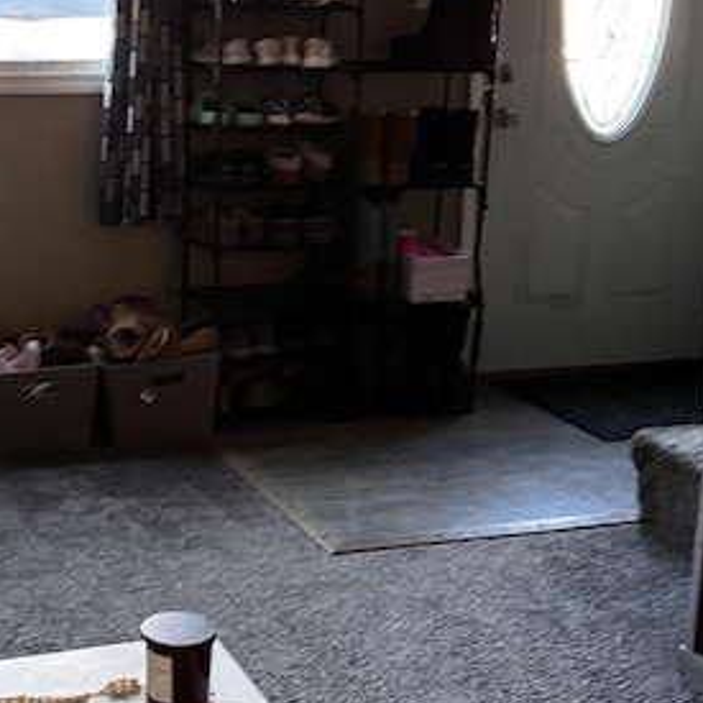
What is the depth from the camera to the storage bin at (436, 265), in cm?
420.3
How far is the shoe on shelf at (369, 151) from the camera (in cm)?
418.0
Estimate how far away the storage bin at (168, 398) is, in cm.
399.6
